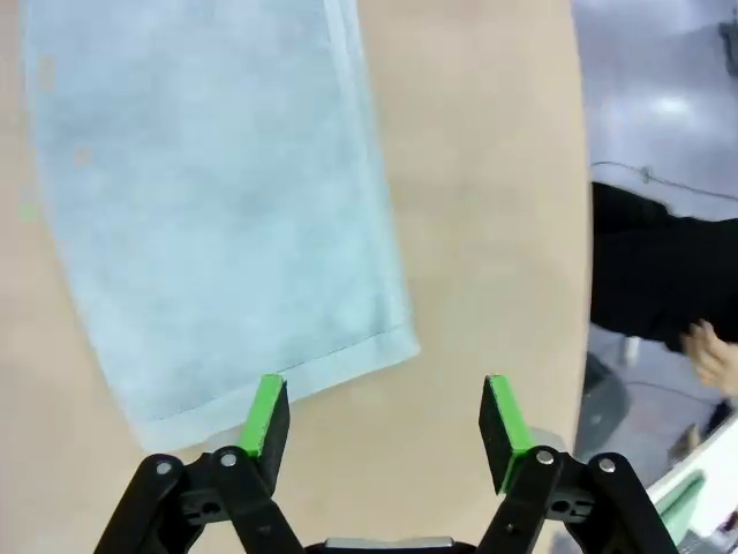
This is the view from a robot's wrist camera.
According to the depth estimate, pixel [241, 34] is 172 millimetres from the camera.
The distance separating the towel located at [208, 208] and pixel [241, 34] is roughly 89 millimetres.
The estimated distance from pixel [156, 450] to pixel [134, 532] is 179 millimetres.
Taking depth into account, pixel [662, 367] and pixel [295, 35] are 2409 millimetres apart.
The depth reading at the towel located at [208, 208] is 194 millimetres.
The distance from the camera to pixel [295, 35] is 180 millimetres.
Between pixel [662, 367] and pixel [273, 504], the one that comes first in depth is pixel [273, 504].
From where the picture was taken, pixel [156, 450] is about 220 millimetres away.
